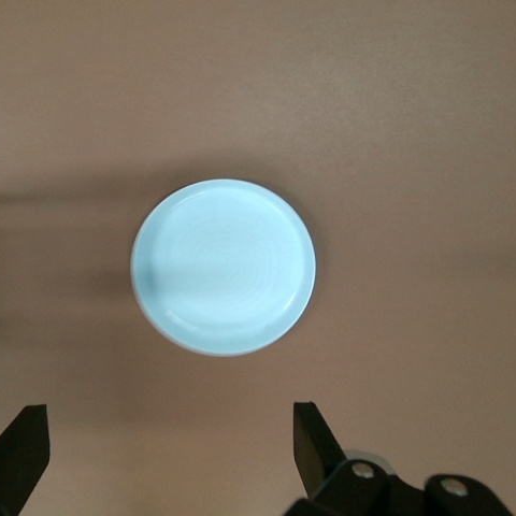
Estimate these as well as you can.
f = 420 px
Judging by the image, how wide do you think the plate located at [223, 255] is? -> about 19.0cm
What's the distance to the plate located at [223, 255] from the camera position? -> about 43.5cm
